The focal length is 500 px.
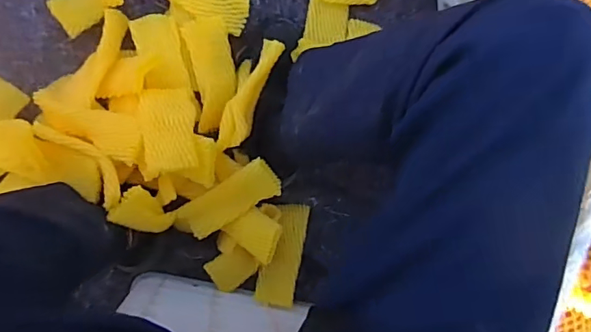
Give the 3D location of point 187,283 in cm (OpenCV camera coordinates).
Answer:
(-17.7, 19.3, 81.7)

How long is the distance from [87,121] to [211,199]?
204 mm

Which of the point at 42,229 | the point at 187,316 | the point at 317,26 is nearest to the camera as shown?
the point at 42,229

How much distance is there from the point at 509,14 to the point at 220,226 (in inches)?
20.50

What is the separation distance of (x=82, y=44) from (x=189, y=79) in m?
0.203

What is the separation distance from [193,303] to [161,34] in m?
0.390

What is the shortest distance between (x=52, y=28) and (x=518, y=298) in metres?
0.749

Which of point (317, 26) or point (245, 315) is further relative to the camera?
point (317, 26)

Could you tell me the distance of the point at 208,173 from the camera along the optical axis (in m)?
0.663

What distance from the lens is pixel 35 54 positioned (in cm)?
78.9

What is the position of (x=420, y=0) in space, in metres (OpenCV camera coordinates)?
(0.197, -0.262, 0.786)

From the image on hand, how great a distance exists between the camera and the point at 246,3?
0.725 meters

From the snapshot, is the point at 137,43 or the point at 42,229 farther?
the point at 137,43

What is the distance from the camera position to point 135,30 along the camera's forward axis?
0.730m

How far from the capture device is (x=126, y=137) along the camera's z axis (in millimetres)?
666

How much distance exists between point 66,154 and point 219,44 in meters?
0.264

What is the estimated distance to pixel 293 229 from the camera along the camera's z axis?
0.815 m

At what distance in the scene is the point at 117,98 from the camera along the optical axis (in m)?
0.732

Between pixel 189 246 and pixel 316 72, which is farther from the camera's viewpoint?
pixel 189 246

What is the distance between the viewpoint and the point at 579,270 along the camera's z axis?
0.545m

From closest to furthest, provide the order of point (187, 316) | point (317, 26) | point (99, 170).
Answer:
point (187, 316) → point (99, 170) → point (317, 26)

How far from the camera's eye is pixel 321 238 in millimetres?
841

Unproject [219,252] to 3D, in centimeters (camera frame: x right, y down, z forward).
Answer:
(-12.1, 13.8, 79.2)
